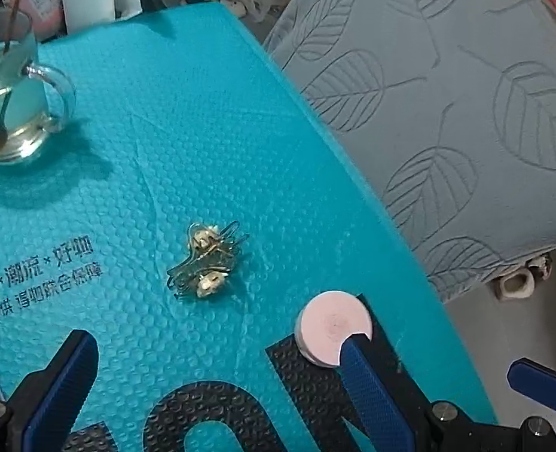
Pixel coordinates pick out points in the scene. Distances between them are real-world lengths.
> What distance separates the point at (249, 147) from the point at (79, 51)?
20.5 cm
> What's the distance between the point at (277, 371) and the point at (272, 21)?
178.1 cm
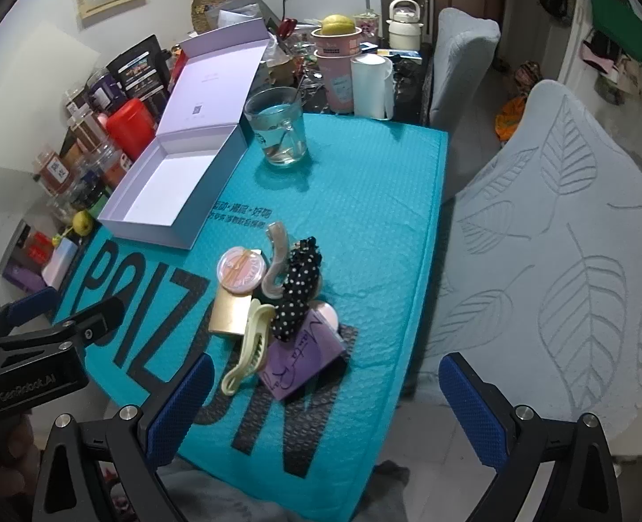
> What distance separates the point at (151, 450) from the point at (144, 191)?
54.5 cm
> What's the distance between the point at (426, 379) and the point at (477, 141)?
170.0 cm
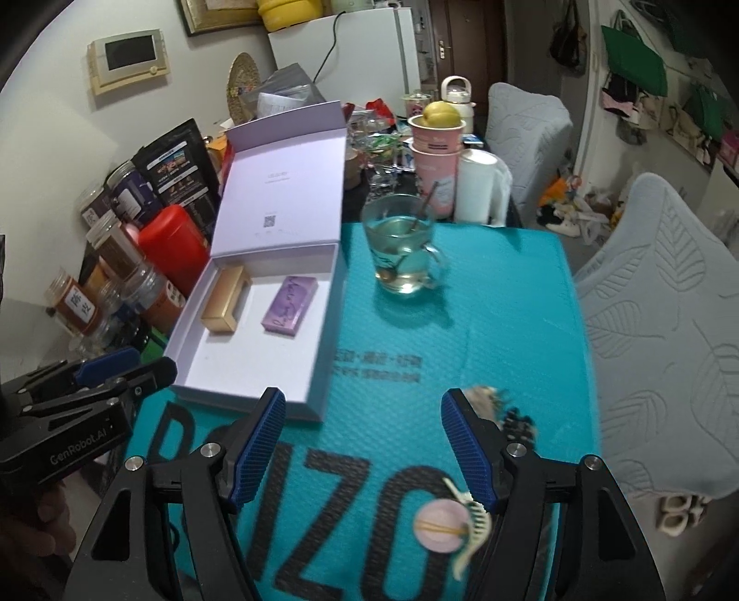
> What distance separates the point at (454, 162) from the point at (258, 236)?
31.8 cm
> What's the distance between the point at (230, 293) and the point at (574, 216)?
192.1 cm
